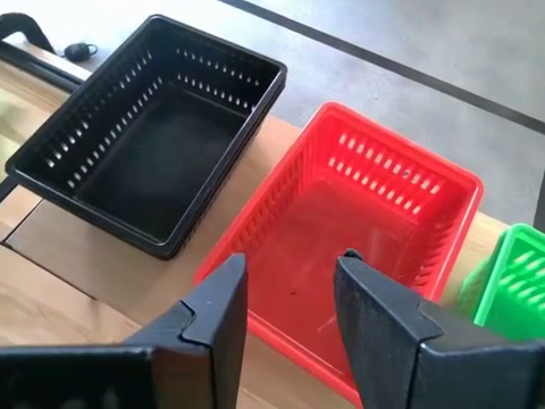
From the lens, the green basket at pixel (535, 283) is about 250 mm away.
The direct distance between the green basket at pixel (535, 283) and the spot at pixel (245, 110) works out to 242 mm.
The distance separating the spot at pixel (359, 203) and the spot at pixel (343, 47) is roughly 1600 mm.
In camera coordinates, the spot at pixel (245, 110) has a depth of 304 mm.
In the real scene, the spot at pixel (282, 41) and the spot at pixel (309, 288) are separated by 1616 mm, point to point.
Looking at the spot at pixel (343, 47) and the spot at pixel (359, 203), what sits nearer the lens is the spot at pixel (359, 203).
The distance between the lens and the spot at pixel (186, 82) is 308 mm.
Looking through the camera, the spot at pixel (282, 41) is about 1676 mm away.
